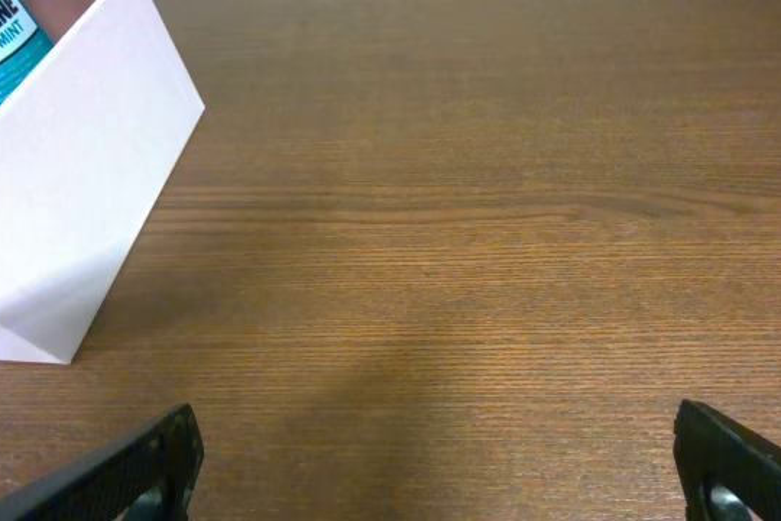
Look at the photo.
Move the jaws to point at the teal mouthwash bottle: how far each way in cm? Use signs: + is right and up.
-20.7, 7.2
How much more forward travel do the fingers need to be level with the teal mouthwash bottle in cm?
18.2
